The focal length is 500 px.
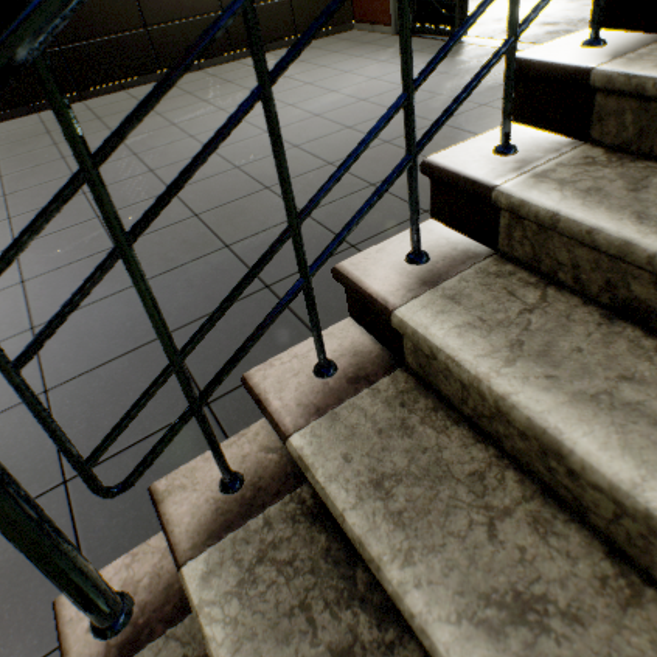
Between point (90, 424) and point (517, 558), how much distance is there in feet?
5.20

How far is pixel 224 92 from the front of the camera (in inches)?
206

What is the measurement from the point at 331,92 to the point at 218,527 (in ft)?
14.8

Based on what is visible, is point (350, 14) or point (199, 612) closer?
point (199, 612)

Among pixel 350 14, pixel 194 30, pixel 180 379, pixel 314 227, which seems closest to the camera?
pixel 180 379

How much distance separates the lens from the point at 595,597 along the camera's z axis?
2.52 ft

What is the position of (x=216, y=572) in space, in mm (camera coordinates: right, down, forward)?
(-221, 480, 1066)

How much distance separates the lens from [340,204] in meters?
2.91

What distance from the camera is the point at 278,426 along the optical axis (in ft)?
3.58

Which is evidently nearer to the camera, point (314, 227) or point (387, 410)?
point (387, 410)

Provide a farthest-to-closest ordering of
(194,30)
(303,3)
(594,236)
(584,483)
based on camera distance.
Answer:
1. (303,3)
2. (194,30)
3. (594,236)
4. (584,483)

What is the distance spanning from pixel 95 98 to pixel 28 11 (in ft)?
20.6

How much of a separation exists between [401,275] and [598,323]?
16.2 inches

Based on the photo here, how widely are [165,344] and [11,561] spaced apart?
1.10m

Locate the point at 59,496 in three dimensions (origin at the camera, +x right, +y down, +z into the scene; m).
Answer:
(-0.85, 0.52, 1.69)

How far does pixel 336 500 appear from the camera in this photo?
0.94 metres

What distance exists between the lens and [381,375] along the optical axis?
3.77 feet

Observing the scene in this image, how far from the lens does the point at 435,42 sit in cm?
573

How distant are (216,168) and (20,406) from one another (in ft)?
7.21

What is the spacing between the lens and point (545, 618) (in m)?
0.76

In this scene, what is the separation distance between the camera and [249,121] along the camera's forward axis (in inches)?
171

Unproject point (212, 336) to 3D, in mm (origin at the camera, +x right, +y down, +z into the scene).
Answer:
(-497, 22, 2170)

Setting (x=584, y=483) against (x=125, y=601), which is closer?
(x=584, y=483)
